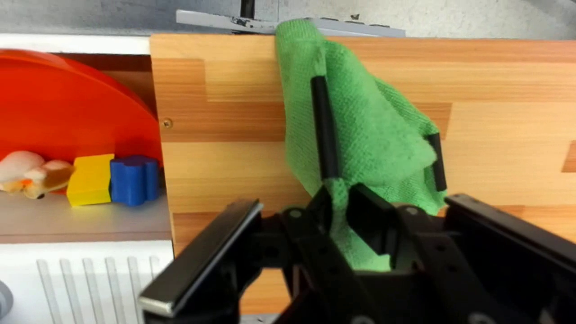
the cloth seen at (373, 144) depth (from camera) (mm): 170
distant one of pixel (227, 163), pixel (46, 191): pixel (46, 191)
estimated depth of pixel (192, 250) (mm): 96
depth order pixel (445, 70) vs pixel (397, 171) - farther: pixel (445, 70)
